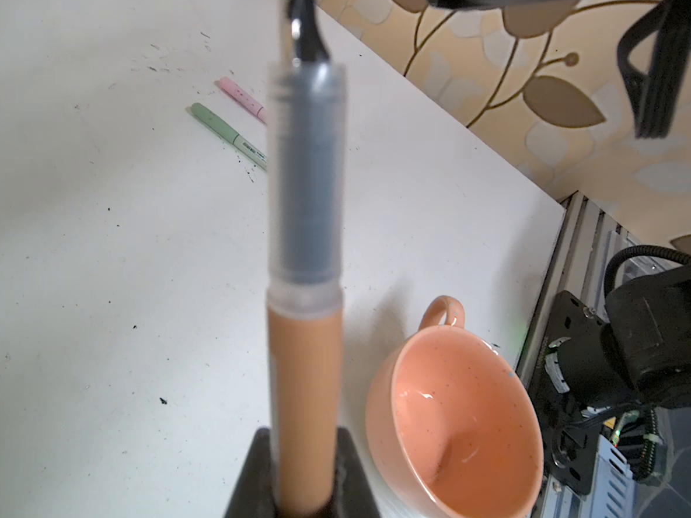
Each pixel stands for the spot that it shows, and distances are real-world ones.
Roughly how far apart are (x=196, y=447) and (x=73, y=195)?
0.710ft

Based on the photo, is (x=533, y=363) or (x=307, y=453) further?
(x=533, y=363)

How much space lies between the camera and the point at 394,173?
0.483 m

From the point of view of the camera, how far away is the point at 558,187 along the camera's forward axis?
0.653 m

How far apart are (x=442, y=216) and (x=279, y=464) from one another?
0.441 m

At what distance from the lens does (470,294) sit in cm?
44.1

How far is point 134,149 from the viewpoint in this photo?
0.348m

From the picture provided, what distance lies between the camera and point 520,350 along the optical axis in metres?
0.434

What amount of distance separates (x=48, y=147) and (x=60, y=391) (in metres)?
0.201

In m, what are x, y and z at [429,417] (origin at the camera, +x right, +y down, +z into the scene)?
(0.067, 0.121, 0.344)

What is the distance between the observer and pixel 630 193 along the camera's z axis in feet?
2.008

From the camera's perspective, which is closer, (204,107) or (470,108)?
(204,107)

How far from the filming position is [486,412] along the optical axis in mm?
327

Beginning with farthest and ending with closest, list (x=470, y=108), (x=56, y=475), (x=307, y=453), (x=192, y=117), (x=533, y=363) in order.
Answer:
(x=470, y=108), (x=533, y=363), (x=192, y=117), (x=56, y=475), (x=307, y=453)

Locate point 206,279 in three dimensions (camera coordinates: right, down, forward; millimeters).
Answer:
(-119, 15, 322)

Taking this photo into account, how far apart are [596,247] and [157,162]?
579mm

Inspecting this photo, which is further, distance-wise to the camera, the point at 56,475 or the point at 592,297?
the point at 592,297

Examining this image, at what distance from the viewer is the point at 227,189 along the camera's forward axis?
372mm

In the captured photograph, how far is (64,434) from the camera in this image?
0.779 ft

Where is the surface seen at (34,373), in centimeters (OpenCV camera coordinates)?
(-20.7, 7.0, 24.3)

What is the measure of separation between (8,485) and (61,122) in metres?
0.276

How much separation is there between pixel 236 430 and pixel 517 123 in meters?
0.580

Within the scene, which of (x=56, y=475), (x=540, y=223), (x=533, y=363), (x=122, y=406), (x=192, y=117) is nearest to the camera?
(x=56, y=475)
